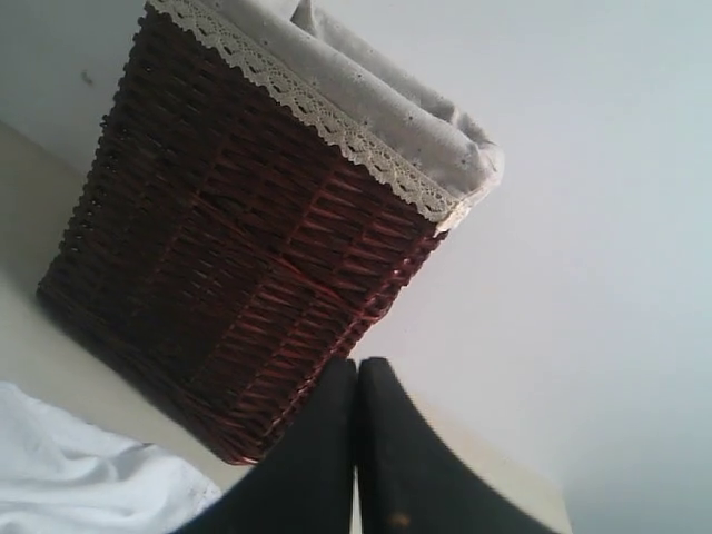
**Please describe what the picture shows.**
The picture shows a dark reddish-brown woven basket with a pale, lace-edged fabric lining, a piece of white cloth at the lower left, and dark gripper parts at the bottom, against a pale wall.

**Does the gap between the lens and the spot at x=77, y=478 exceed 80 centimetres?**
Nope

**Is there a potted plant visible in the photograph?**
No, there is no potted plant visible in the photograph.

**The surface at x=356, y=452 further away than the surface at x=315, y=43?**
Nope

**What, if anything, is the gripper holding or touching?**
The gripper does not appear to be holding anything.

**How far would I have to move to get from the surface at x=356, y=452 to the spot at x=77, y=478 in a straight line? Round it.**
40 centimetres

